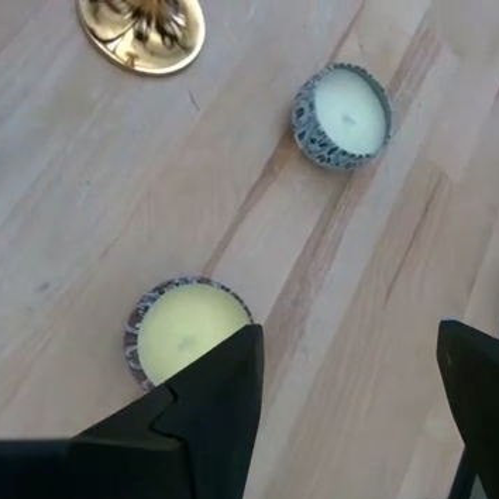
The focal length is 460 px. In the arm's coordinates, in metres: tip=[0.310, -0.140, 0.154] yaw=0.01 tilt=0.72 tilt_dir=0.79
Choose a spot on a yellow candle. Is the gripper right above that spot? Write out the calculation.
Yellow candle: at (185, 331)
Going straight down, the gripper lands at: (186, 330)
Offset right in the image ≈ 0.000 m
Offset up in the image ≈ 0.000 m
Image right, in the arm's axes = (cos(yaw), sin(yaw)) = (cos(0.01), sin(0.01)) = (1.000, 0.010)
Image up, in the arm's axes = (-sin(yaw), cos(yaw)) = (-0.010, 1.000)
Move = offset right × image right + offset up × image up = 0.000 × (1.000, 0.010) + 0.000 × (-0.010, 1.000) = (0.000, 0.000) m
Target = tip + move = (0.310, -0.140) + (0.000, 0.000) = (0.310, -0.140) m
Distance to move = √(0.000² + 0.000²) = 0.000 m
Lined up (within 0.02 m)? 0.000 < 0.02, so yes
